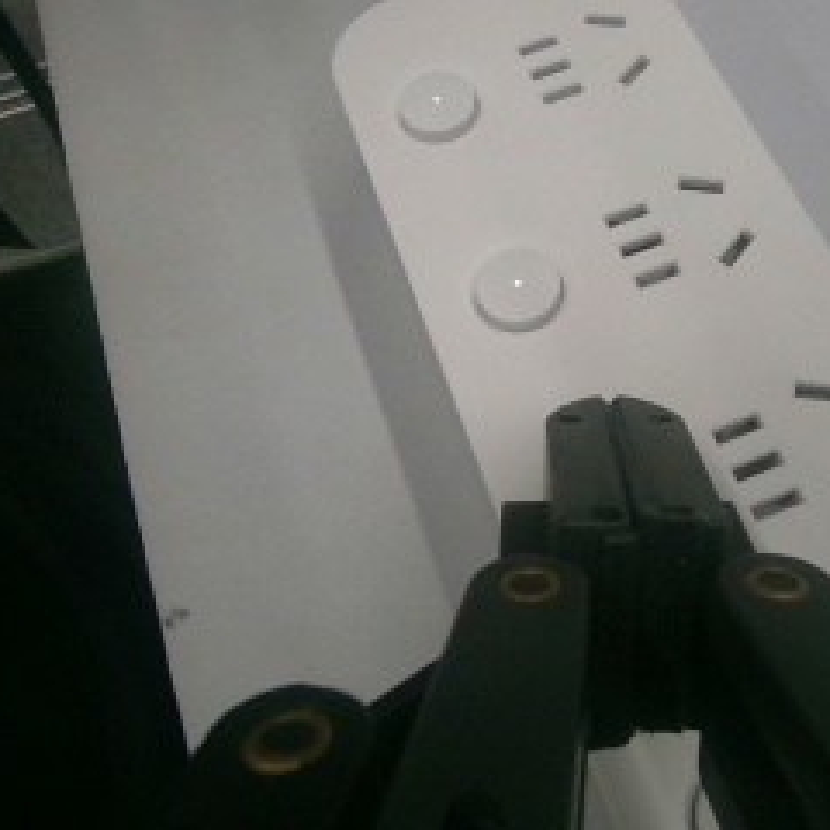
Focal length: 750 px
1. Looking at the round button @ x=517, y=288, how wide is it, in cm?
Approximately 1.4 cm
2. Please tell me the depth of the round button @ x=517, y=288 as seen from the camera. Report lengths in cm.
Approximately 12.4 cm
